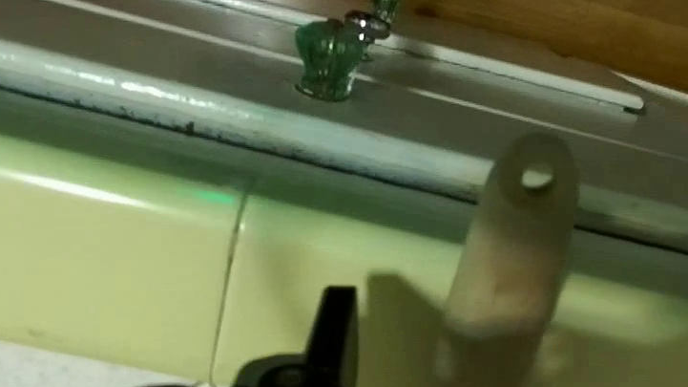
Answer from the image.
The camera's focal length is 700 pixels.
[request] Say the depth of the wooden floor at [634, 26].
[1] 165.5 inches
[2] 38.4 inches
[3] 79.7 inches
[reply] [2]
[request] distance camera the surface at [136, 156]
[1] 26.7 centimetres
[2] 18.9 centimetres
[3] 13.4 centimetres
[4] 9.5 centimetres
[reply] [2]
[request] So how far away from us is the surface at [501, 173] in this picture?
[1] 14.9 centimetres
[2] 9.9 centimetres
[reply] [1]
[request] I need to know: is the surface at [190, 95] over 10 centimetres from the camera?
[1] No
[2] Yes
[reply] [2]
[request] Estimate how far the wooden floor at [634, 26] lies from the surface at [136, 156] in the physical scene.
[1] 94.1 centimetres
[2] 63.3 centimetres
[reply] [1]
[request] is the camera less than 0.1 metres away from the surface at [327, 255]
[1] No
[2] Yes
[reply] [1]
